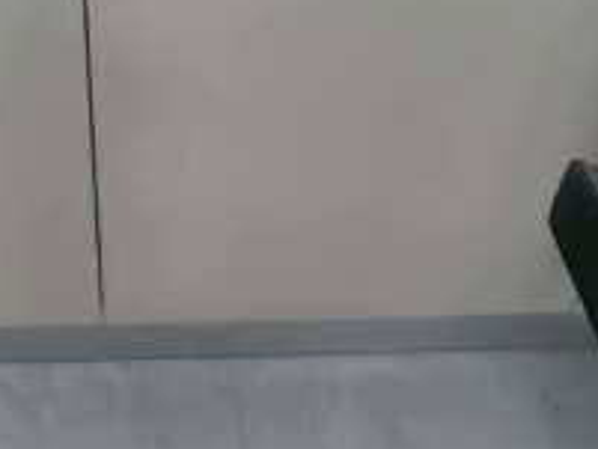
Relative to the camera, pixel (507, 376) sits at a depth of 100.9 centimeters.
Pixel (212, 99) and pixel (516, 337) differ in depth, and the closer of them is pixel (212, 99).
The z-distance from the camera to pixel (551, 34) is 70.1 centimeters.
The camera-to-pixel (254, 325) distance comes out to 95.9 centimeters.
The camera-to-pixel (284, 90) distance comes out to 69.7 centimeters.
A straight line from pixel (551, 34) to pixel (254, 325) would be 40.8 centimeters long.
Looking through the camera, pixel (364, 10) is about 66.2 centimeters away.
